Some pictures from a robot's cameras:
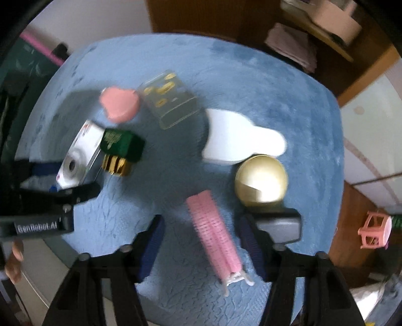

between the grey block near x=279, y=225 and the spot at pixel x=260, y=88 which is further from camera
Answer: The spot at pixel x=260, y=88, by depth.
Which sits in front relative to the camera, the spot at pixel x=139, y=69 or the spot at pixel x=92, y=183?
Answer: The spot at pixel x=92, y=183 is nearer.
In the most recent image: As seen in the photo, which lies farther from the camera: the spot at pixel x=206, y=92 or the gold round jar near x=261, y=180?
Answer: Farther: the spot at pixel x=206, y=92
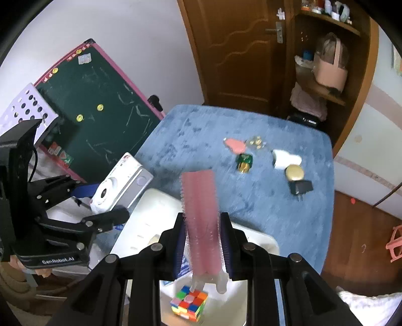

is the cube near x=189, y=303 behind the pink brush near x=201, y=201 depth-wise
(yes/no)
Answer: Yes.
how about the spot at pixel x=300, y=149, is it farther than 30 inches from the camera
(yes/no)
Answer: No.
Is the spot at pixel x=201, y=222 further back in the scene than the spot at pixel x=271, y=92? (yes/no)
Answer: No.
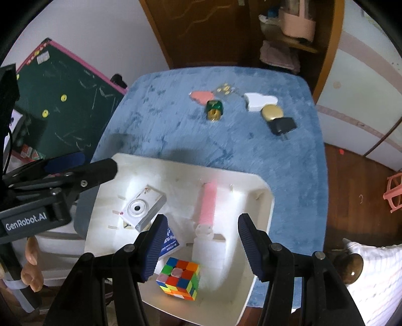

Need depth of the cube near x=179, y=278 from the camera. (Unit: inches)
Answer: The depth is 7.7 inches.
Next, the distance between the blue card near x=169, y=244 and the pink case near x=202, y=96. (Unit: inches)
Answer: I get 14.3 inches.
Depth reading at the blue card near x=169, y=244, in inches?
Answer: That's 9.8 inches.
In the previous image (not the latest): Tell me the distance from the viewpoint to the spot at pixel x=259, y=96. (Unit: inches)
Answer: It's roughly 49.0 inches from the lens.
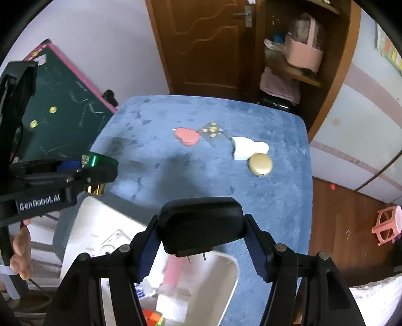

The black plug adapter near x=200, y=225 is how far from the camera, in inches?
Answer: 3.9 inches, roughly.
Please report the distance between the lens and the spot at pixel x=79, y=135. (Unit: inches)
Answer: 18.7 inches.
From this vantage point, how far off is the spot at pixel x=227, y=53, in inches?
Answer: About 36.1 inches.
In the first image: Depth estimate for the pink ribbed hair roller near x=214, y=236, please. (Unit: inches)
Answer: The camera is 4.8 inches from the pink ribbed hair roller near x=214, y=236.
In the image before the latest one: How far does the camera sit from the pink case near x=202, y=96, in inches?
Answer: It's 14.8 inches away.
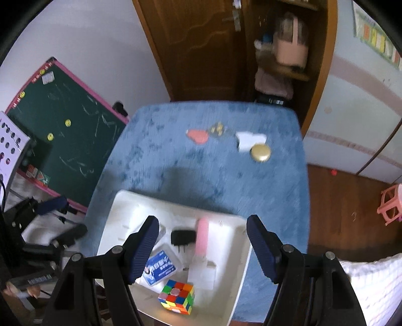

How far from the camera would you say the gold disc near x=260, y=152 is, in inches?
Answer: About 15.1 inches from the camera.
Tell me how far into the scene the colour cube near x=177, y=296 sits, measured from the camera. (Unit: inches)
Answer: It's roughly 8.7 inches from the lens.
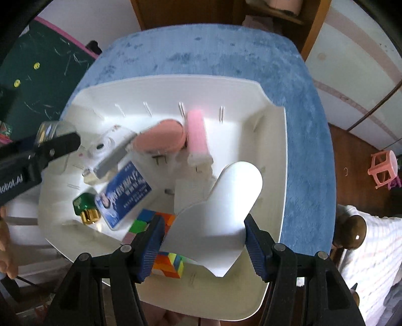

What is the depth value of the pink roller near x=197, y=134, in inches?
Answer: I'd estimate 7.1 inches.
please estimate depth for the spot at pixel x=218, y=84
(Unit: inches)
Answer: Approximately 6.0 inches.
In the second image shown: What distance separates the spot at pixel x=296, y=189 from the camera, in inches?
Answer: 12.9 inches, roughly.
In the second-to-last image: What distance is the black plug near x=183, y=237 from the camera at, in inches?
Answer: Roughly 12.4 inches from the viewpoint.
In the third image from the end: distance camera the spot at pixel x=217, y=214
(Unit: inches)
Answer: 4.0 inches, roughly.
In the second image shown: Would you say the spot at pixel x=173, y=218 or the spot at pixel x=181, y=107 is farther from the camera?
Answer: The spot at pixel x=181, y=107, I'd say.
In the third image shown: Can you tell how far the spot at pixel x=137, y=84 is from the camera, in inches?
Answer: Depth: 19.4 inches.
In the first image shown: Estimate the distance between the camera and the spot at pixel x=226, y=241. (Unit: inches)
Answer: Depth: 4.7 inches.
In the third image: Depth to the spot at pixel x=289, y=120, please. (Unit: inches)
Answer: Roughly 11.4 inches from the viewpoint.
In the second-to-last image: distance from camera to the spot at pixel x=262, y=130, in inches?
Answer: Estimated at 17.0 inches.
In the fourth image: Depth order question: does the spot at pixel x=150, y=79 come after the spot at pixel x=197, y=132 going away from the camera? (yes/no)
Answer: Yes.
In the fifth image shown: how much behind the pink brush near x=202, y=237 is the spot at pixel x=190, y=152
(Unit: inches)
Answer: The spot at pixel x=190, y=152 is farther by 5.6 inches.
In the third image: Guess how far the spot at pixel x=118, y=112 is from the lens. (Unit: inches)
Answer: 18.0 inches or so.
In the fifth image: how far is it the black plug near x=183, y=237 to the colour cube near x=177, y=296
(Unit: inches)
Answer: It comes to 5.1 inches.
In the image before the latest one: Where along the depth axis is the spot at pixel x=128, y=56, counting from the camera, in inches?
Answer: Close to 31.5 inches.
